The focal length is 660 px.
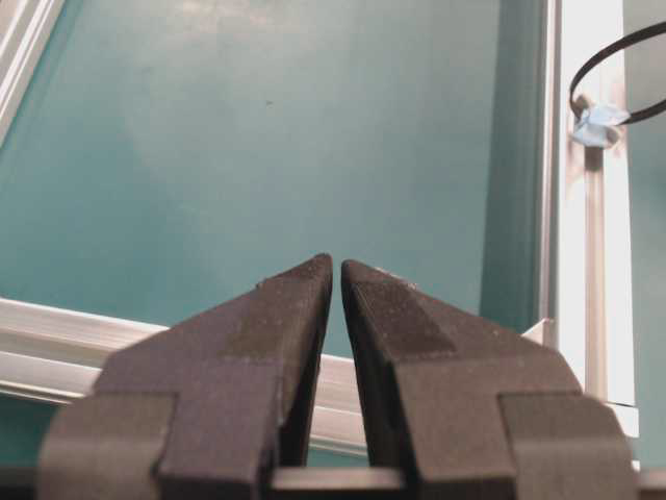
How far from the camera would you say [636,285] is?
0.28 meters

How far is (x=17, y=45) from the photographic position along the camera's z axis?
292 mm

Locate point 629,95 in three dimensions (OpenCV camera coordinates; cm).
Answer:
(15.2, -7.4, 32.5)

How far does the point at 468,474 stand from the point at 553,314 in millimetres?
196

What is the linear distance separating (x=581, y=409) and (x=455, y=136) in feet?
0.81

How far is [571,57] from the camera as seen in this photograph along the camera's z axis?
300 millimetres

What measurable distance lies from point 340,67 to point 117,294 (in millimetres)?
149

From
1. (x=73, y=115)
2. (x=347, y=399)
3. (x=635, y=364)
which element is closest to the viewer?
(x=347, y=399)

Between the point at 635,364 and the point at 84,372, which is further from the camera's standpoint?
the point at 635,364

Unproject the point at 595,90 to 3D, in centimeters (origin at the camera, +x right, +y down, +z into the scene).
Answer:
(11.9, -6.8, 28.7)

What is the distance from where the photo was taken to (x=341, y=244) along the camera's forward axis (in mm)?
281

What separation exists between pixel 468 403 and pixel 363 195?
0.22m

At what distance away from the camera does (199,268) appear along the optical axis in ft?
0.89

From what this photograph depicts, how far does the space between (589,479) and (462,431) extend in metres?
0.01

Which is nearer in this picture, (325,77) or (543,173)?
(543,173)

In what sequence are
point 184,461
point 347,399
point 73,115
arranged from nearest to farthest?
point 184,461
point 347,399
point 73,115

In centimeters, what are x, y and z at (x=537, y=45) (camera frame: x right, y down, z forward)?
(10.9, -10.1, 33.2)

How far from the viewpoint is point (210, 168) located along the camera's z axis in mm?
291

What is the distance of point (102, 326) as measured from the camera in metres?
0.24

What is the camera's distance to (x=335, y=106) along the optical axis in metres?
0.31

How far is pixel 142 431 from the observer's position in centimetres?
6.8

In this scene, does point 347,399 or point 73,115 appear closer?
point 347,399

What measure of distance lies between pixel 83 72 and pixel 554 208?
0.22 meters
